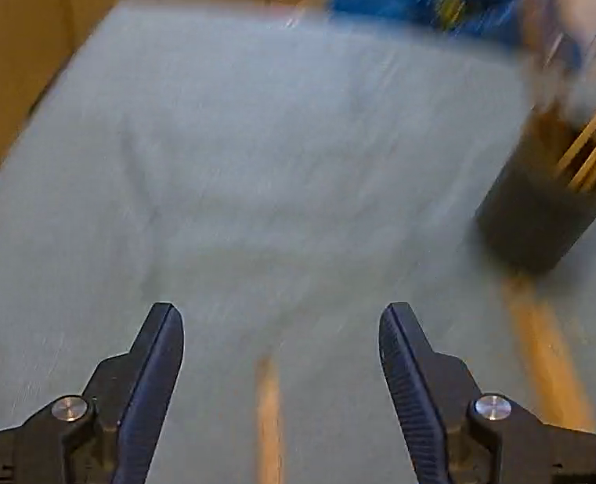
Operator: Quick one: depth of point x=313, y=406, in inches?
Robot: Roughly 10.0 in
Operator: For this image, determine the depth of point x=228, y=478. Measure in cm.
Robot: Roughly 22.1 cm
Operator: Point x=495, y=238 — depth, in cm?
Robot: Roughly 31.4 cm
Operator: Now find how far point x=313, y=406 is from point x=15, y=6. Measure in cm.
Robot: Roughly 140.3 cm
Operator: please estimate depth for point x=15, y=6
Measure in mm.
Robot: Roughly 1097 mm
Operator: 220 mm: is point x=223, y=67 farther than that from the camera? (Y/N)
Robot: Y
